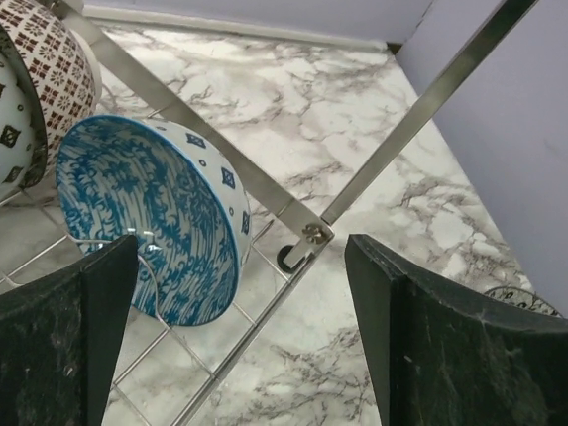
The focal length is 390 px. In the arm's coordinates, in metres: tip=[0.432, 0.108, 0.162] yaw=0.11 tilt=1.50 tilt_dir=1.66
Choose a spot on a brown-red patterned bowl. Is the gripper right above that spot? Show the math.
Brown-red patterned bowl: at (52, 50)
Going straight down, the gripper lands at: (212, 293)
Error right in the image ≈ -0.097 m
Error up in the image ≈ 0.100 m
Image right, in the arm's axes = (cos(yaw), sin(yaw)) = (cos(0.11), sin(0.11)) = (0.994, 0.110)
Image up, in the arm's axes = (-sin(yaw), cos(yaw)) = (-0.110, 0.994)
Move = error right · image right + error up · image up = -0.097 · (0.994, 0.110) + 0.100 · (-0.110, 0.994) = (-0.107, 0.089) m
New position = tip + move = (0.432, 0.108) + (-0.107, 0.089) = (0.325, 0.197) m
Length of the move = √((-0.107)² + 0.089²) = 0.139 m
Lined up (within 0.02 m)? 0.139 ≥ 0.02, so no
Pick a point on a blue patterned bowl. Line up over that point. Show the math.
Blue patterned bowl: at (155, 219)
Going straight down, the gripper lands at: (212, 293)
Error right in the image ≈ -0.033 m
Error up in the image ≈ 0.058 m
Image right, in the arm's axes = (cos(yaw), sin(yaw)) = (cos(0.11), sin(0.11)) = (0.994, 0.110)
Image up, in the arm's axes = (-sin(yaw), cos(yaw)) = (-0.110, 0.994)
Move = error right · image right + error up · image up = -0.033 · (0.994, 0.110) + 0.058 · (-0.110, 0.994) = (-0.039, 0.054) m
New position = tip + move = (0.432, 0.108) + (-0.039, 0.054) = (0.393, 0.162) m
Length of the move = √((-0.039)² + 0.054²) = 0.067 m
Lined up to begin with (within 0.02 m)? 0.067 ≥ 0.02, so no
